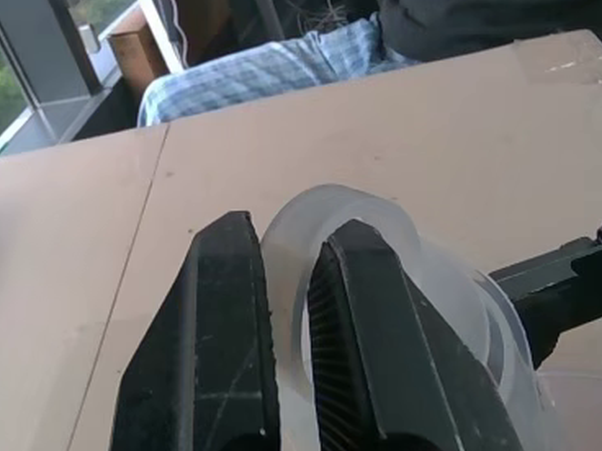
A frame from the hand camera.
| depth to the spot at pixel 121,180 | 52 centimeters. |
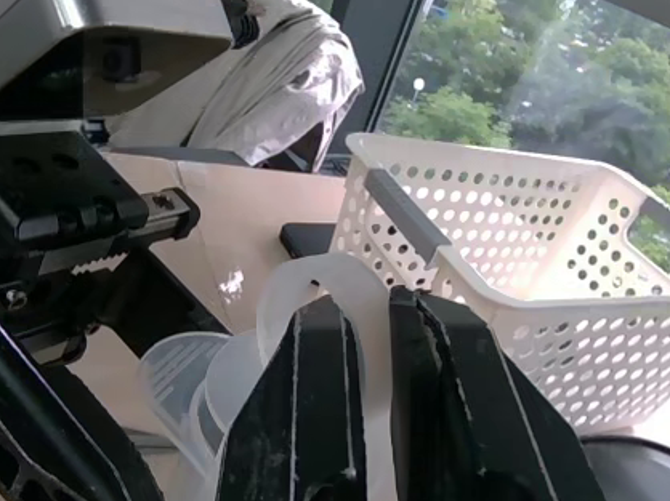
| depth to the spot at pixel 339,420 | 6 centimeters. |
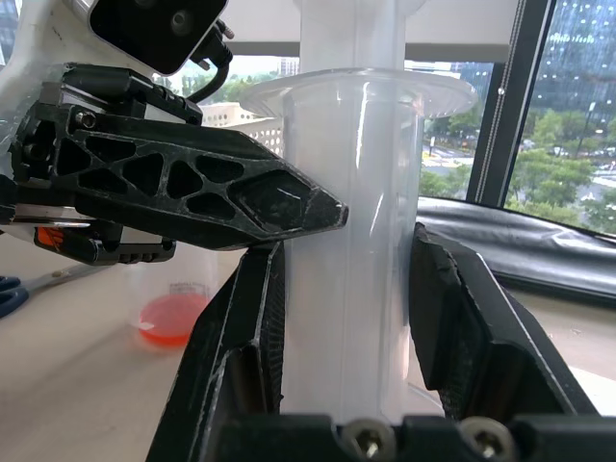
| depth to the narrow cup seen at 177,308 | 28 centimeters. |
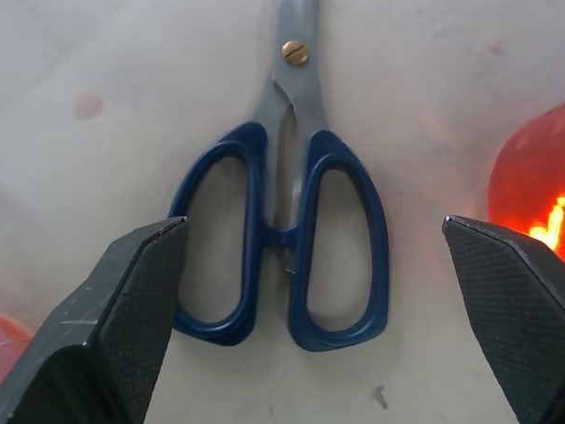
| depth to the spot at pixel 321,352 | 12 centimeters. |
